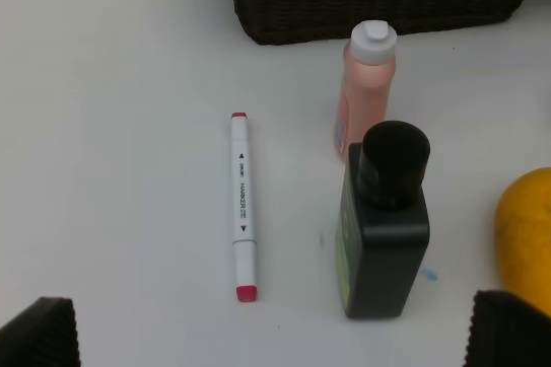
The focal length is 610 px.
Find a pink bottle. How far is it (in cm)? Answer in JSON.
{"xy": [365, 85], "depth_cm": 38.7}
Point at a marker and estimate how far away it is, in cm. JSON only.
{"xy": [242, 207], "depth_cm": 41.5}
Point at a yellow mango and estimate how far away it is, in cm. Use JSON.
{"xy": [539, 232], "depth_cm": 35.4}
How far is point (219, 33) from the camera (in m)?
0.543
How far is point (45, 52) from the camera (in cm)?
53.1
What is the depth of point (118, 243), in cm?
41.7
